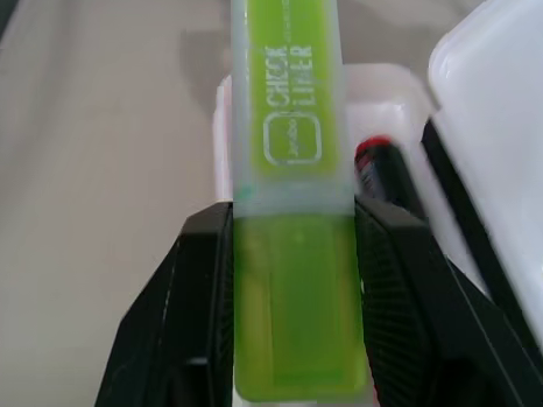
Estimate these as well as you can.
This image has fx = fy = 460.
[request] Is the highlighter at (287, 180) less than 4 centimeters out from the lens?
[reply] No
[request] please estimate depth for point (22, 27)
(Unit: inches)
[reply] About 9.8 inches
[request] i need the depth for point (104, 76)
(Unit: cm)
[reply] About 22.7 centimeters
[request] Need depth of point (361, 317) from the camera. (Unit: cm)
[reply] About 9.1 centimeters
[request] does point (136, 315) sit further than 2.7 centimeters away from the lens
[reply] Yes
